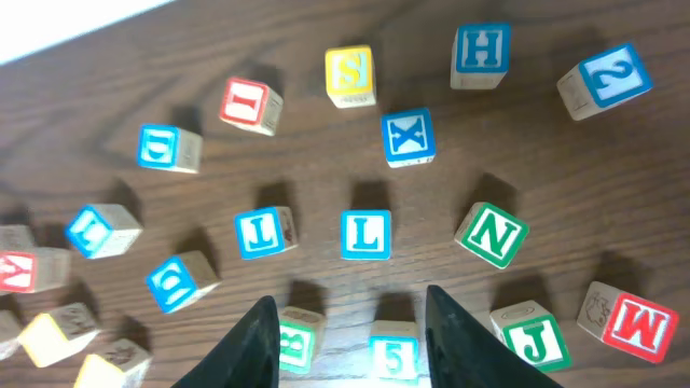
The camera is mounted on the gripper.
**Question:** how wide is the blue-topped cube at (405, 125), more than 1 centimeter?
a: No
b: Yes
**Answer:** b

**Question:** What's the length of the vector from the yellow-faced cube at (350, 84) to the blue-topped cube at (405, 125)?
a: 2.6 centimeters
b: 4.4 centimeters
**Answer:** b

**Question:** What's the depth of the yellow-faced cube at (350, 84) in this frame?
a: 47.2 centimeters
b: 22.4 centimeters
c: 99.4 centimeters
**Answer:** b

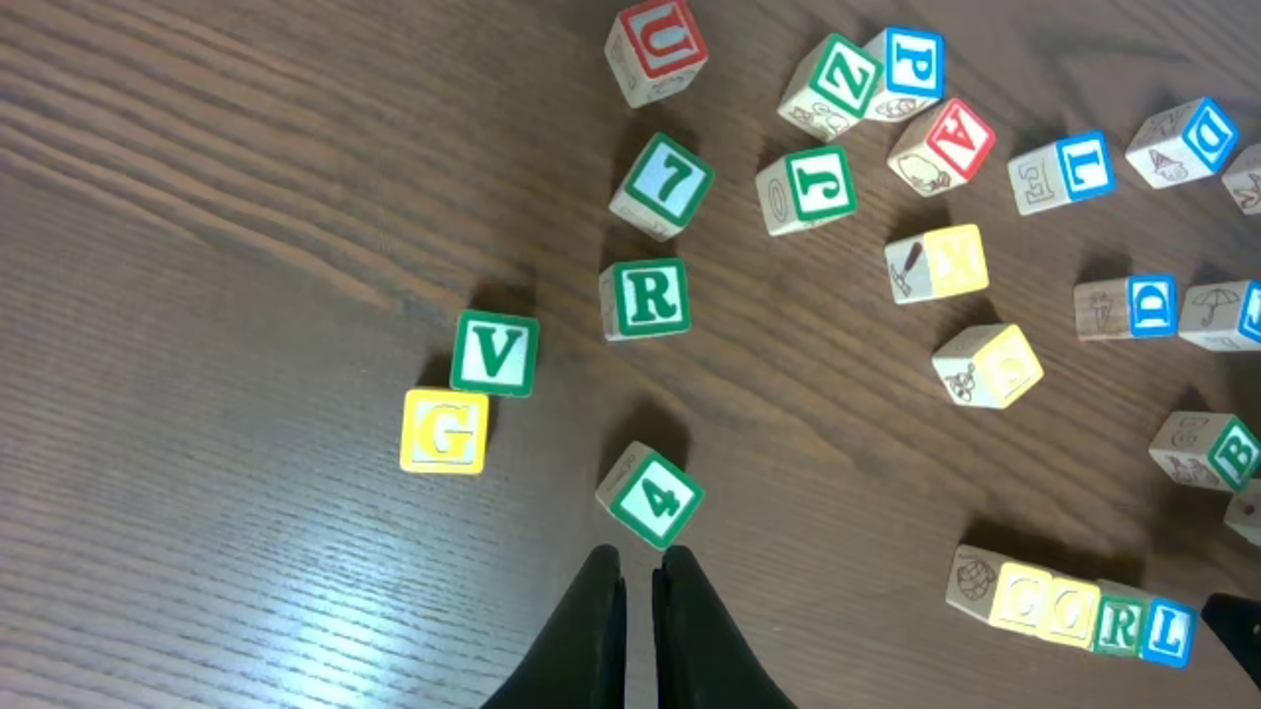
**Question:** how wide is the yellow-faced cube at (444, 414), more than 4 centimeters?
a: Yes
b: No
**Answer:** b

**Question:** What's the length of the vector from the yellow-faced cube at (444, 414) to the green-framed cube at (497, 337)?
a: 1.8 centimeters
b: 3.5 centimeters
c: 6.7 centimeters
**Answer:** b

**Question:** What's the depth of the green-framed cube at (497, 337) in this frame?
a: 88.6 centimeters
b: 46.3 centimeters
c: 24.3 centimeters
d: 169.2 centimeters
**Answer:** c

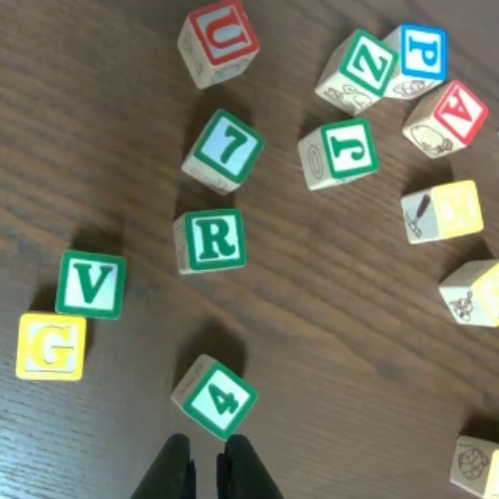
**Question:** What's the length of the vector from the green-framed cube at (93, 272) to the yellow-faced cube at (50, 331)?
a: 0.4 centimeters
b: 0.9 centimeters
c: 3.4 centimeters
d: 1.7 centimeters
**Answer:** c

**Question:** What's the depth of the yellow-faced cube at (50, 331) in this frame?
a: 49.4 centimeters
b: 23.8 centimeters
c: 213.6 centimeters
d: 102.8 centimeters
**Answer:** b

